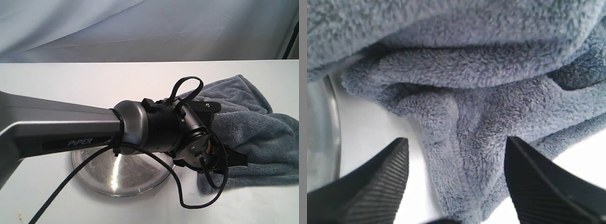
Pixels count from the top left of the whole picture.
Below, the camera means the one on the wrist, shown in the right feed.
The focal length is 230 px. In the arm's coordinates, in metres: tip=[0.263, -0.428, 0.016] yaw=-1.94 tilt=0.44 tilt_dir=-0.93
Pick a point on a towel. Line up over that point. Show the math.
Towel: pixel (466, 139)
Where the gripper would land: (446, 150)
Error right in the image ≈ 0.012 m
Error up in the image ≈ 0.007 m
Image right, in the arm's axes = (cos(yaw), sin(yaw)) = (cos(-1.94), sin(-1.94)) = (-0.361, -0.933)
Image up, in the arm's axes = (-sin(yaw), cos(yaw)) = (0.933, -0.361)
Move = error right × image right + error up × image up = 0.012 × (-0.361, -0.933) + 0.007 × (0.933, -0.361) = (0.002, -0.014) m
New position = tip + move = (0.263, -0.428) + (0.002, -0.014) = (0.265, -0.442) m
Distance to move = √(0.002² + (-0.014)²) = 0.014 m
Lined up to begin with (within 0.02 m)? 0.014 < 0.02, so yes
